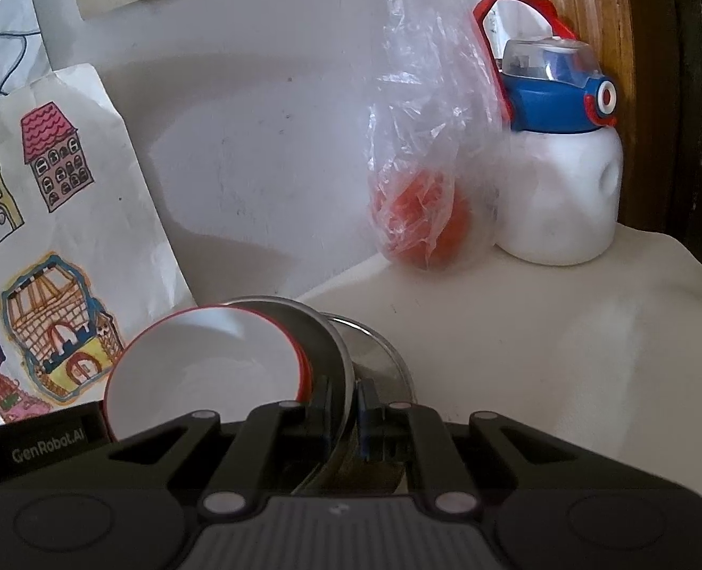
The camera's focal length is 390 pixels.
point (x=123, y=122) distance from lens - 18.8 cm.
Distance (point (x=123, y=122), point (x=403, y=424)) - 21.6 cm.
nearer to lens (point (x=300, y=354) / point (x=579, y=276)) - Point (x=300, y=354).
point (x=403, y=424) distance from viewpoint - 9.7 cm.
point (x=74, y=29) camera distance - 14.7 cm.
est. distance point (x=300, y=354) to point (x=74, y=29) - 22.2 cm.
